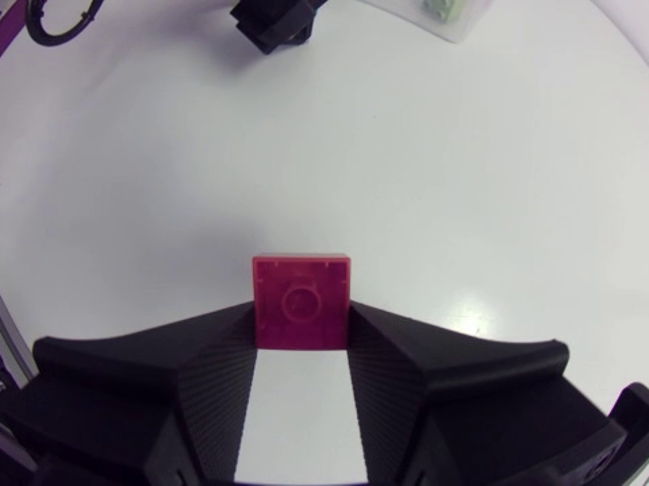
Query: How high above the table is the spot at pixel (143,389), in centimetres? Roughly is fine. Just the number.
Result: 15
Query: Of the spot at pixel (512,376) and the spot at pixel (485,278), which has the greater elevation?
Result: spot at pixel (512,376)
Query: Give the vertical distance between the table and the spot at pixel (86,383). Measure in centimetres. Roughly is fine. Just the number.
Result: 15
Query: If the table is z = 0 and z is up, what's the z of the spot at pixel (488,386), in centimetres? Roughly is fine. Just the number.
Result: 15
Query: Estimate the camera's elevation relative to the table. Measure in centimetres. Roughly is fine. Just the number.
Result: 19
